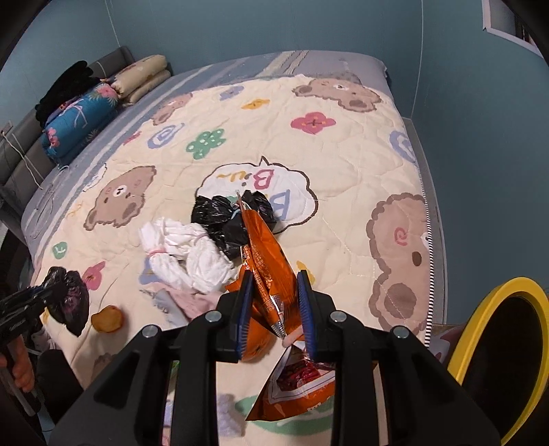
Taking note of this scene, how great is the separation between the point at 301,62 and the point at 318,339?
3.801 ft

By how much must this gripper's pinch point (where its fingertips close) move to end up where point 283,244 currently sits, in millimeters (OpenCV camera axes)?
(8, -11, 115)

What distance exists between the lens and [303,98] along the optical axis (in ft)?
1.419

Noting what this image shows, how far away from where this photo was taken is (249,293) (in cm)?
9.9

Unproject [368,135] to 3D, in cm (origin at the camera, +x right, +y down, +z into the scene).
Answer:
(16.5, -15.4, 32.8)

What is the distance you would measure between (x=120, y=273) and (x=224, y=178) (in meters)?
0.236

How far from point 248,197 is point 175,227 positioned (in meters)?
0.120

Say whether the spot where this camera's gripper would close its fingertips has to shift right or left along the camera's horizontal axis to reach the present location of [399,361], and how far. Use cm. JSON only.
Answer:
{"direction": "right", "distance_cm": 4.0}

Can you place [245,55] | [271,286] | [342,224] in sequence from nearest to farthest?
[271,286] < [342,224] < [245,55]

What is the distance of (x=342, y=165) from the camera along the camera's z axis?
29.5cm

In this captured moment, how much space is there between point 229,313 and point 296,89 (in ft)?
1.789

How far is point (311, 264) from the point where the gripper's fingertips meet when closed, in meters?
0.100

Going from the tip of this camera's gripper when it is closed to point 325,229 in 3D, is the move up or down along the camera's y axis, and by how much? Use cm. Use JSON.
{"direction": "up", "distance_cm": 2.9}

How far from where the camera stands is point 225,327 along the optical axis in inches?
2.92

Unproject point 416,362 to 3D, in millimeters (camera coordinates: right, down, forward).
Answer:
(49, 49, 49)

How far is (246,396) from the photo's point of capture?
14.9cm

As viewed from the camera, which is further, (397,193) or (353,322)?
(397,193)

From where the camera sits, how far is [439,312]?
0.547m

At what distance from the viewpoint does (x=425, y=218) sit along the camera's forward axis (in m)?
0.233

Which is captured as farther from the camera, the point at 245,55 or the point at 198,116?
the point at 245,55

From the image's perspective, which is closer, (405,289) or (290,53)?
(405,289)

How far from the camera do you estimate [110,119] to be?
103.8cm

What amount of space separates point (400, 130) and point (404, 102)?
1287 millimetres

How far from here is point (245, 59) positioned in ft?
3.827

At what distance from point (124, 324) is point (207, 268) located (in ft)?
0.534

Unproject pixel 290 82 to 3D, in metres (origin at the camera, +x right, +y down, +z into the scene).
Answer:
(0.042, -0.394, 0.500)

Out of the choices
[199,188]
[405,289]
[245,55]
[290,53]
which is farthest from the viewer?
[245,55]
